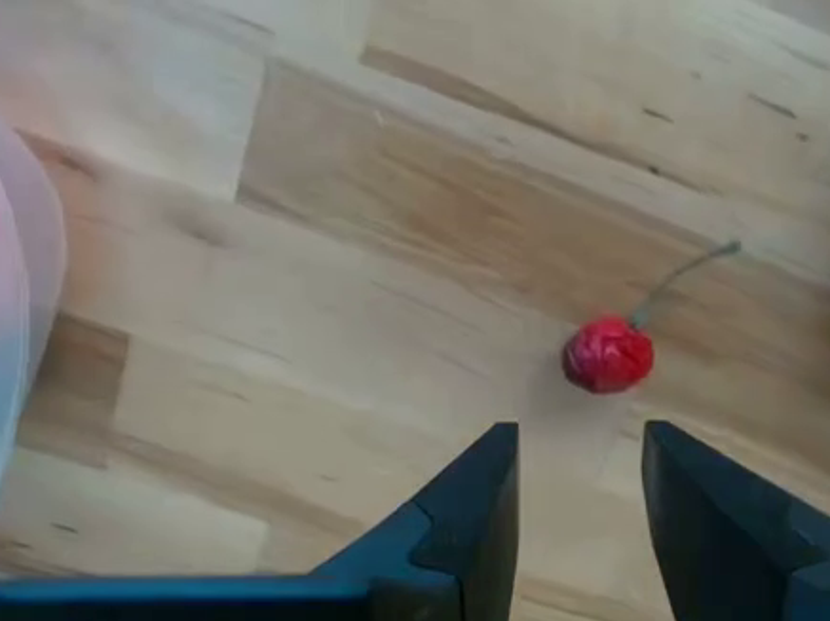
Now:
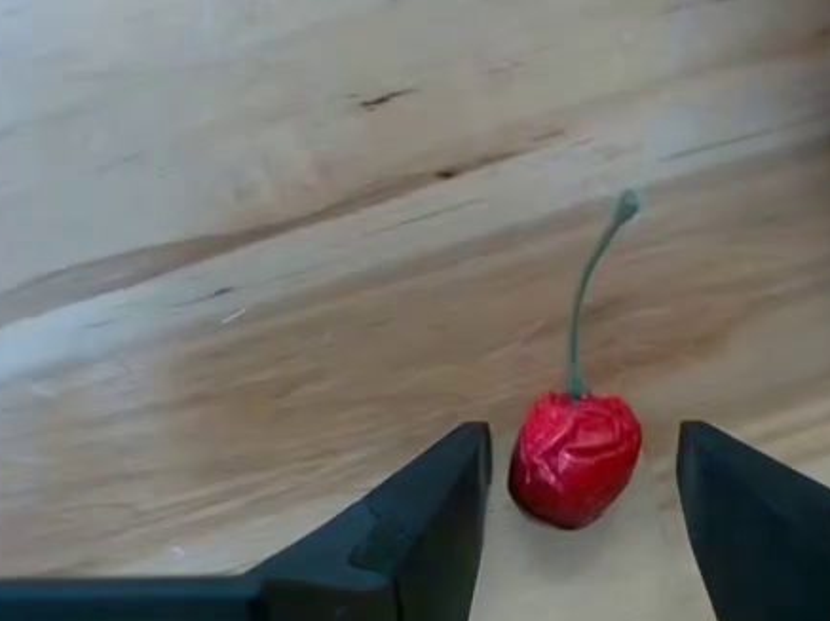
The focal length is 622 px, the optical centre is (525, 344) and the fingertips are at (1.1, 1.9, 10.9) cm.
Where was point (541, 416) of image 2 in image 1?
[606, 323]
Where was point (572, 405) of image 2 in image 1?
[628, 327]
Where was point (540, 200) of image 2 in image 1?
[685, 218]
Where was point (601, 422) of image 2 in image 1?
[638, 346]
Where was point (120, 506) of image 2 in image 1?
[356, 205]
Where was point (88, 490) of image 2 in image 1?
[351, 185]
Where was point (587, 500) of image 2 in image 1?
[604, 379]
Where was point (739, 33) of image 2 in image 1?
out of view
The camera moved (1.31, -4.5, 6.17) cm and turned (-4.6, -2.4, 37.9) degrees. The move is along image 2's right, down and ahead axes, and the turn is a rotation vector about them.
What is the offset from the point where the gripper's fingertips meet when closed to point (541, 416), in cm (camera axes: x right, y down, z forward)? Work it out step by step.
Match in image 1: (606, 323)
Lens distortion: small
With the camera's turn undone = (606, 323) rotated by (4.6, 2.4, -37.9) degrees = (585, 222)
Disparity in y = 222 - 416 = -194 px
Pixels from centre = 222 - 344 = -122 px
Depth = (focal length * move down - pixels from centre * move ahead) / disparity = (622 * (-4.5) - (-122) * 6.17) / (-194) = (-2799 - (-752.74)) / (-194) = -2046.26 / (-194) = 10.5 cm
Right of the camera = (x - centre x) * depth / focal length = (541 - 525) * 10.5 / 622 = 0.3 cm
Down from the camera = (y - centre y) * depth / focal length = (416 - 344) * 10.5 / 622 = 1.2 cm
Offset = (right, down, depth) - fingertips = (0.3, 1.2, 10.5) - (1.1, 1.9, 10.9) = (-0.8, -0.7, -0.4) cm
Between the fingers? yes
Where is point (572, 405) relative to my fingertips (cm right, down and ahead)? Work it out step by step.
Match in image 1: (628, 327)
Lens distortion: small
With the camera's turn undone = (628, 327) rotated by (4.6, 2.4, -37.9) degrees = (605, 211)
Disparity in y = 211 - 405 = -194 px
Pixels from centre = 211 - 344 = -133 px
Depth = (focal length * move down - pixels from centre * move ahead) / disparity = (622 * (-4.5) - (-133) * 6.17) / (-194) = (-2799 - (-820.61)) / (-194) = -1978.39 / (-194) = 10.2 cm
Right of the camera = (x - centre x) * depth / focal length = (572 - 525) * 10.2 / 622 = 0.8 cm
Down from the camera = (y - centre y) * depth / focal length = (405 - 344) * 10.2 / 622 = 1.0 cm
Offset = (right, down, depth) - fingertips = (0.8, 1.0, 10.2) - (1.1, 1.9, 10.9) = (-0.3, -0.9, -0.7) cm
Between the fingers? maybe
